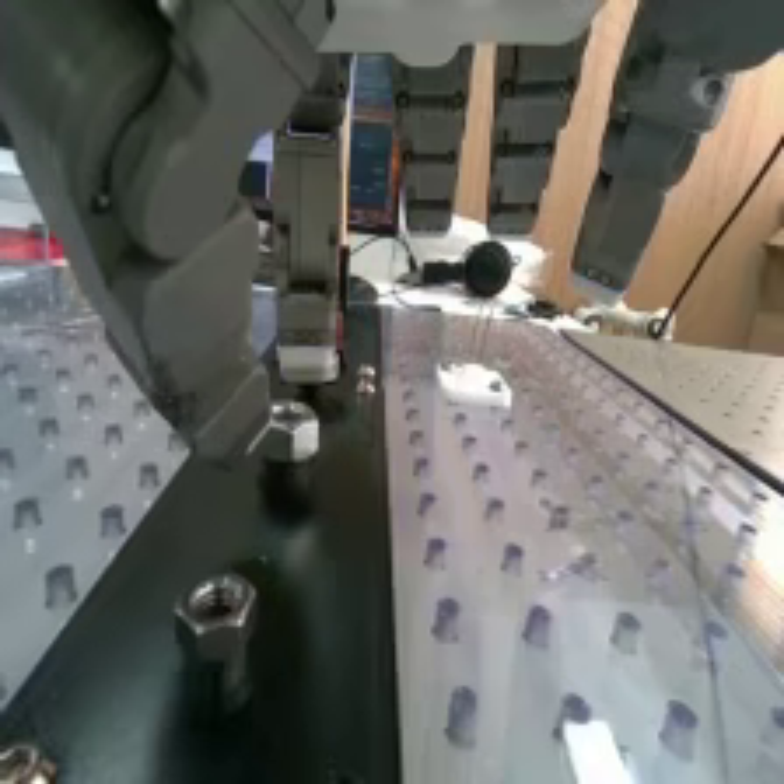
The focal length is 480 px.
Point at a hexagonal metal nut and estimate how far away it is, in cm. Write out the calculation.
Pixel: (215, 621)
Endpoints: (176, 617), (253, 617)
Span in pixels = 253 - 176 = 77 px
Physical span ≈ 1.3 cm
Distance from the camera = focal length × physical span / span in pixels = 480 × 1.3 / 77 = 8.1 cm
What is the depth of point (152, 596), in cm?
10.6
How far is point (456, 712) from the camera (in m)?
0.100
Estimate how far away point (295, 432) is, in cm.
14.3
